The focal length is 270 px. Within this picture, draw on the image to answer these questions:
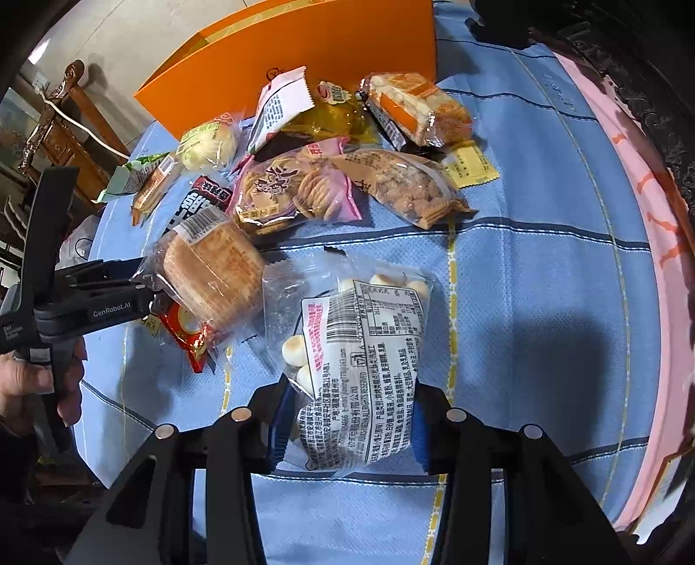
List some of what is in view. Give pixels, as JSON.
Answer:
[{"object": "clear pouch", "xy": [360, 348]}]

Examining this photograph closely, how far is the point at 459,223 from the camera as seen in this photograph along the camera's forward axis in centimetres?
16.4

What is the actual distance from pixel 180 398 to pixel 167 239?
0.131 m

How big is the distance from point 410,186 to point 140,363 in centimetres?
28.2

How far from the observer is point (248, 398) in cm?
16.7

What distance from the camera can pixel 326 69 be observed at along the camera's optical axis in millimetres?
194

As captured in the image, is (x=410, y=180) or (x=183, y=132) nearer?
(x=410, y=180)

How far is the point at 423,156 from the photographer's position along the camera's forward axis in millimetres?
173

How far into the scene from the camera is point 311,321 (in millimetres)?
102

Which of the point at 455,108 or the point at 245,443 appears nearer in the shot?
the point at 245,443

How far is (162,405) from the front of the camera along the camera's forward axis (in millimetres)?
182

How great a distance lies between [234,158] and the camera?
0.230 m

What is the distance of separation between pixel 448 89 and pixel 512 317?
0.763ft

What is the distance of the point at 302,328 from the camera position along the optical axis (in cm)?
10.4

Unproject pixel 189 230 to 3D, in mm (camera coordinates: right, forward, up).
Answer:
(-102, 144, 41)

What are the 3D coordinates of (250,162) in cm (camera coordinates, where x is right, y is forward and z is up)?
(-8.1, 18.8, 10.9)

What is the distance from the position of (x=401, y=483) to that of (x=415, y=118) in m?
0.235

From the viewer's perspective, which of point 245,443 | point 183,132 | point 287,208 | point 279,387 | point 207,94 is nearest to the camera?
point 245,443
